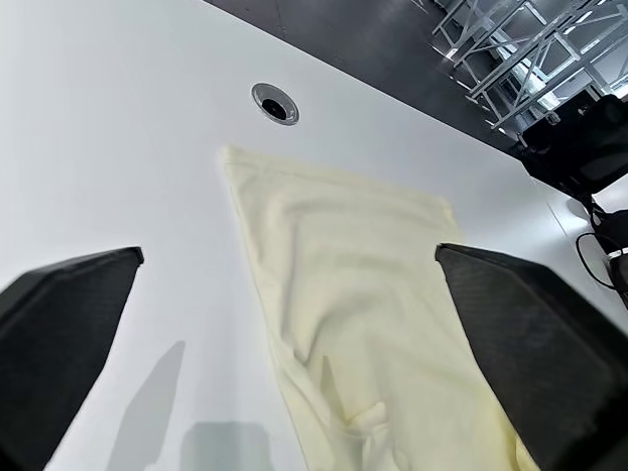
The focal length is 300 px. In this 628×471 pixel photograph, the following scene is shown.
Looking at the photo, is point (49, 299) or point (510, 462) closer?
point (49, 299)

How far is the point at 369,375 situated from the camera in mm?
239

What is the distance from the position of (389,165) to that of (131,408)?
39.3 centimetres

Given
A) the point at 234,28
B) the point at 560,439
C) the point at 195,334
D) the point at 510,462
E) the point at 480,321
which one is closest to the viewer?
the point at 560,439

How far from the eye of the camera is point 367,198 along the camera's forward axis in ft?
1.207

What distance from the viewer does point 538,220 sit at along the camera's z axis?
660mm

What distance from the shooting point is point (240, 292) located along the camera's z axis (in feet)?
0.732

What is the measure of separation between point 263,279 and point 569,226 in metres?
0.835

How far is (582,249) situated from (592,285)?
0.115m

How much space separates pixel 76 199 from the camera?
202mm

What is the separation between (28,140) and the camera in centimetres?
20.5

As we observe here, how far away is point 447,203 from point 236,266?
14.28 inches

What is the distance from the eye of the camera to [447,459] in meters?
0.232

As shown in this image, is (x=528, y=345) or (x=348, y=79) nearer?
(x=528, y=345)

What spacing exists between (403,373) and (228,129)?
28.0 cm

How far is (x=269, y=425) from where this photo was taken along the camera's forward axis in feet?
0.613

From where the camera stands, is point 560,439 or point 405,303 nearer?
point 560,439

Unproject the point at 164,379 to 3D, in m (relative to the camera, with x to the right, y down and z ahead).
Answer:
(-0.086, 0.084, 0.173)

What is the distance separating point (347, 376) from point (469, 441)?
0.419 feet

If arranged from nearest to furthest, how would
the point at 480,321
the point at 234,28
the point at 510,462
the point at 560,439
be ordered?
1. the point at 560,439
2. the point at 480,321
3. the point at 510,462
4. the point at 234,28

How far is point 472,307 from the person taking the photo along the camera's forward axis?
8.1 centimetres

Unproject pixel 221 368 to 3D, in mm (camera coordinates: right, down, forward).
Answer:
(-59, 85, 191)

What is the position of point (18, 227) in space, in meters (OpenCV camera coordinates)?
(-0.174, -0.005, 0.177)
